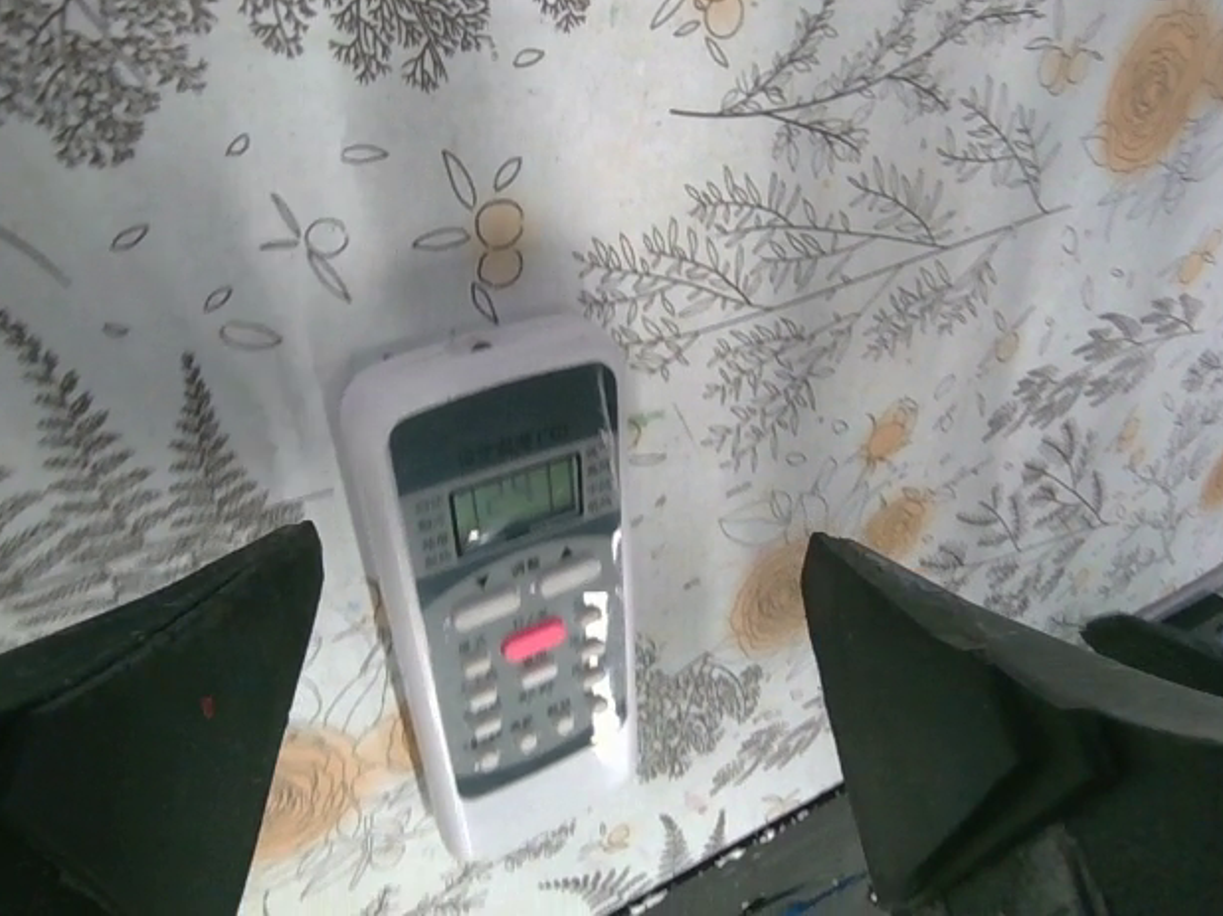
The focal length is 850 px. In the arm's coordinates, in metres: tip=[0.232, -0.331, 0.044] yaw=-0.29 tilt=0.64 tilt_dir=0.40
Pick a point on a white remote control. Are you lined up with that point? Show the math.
White remote control: pixel (481, 420)
Going straight down, the gripper lands at: (515, 506)
Offset right in the image ≈ -0.006 m
Offset up in the image ≈ 0.020 m
Image right, in the arm's axes = (cos(yaw), sin(yaw)) = (cos(-0.29), sin(-0.29)) = (0.958, -0.286)
Image up, in the arm's axes = (-sin(yaw), cos(yaw)) = (0.286, 0.958)
Move = offset right · image right + offset up · image up = -0.006 · (0.958, -0.286) + 0.020 · (0.286, 0.958) = (0.000, 0.021) m
New position = tip + move = (0.232, -0.331) + (0.000, 0.021) = (0.232, -0.310) m
Length of the move = √(0.000² + 0.021²) = 0.021 m
Lined up (within 0.02 m)? 0.021 ≥ 0.02, so no
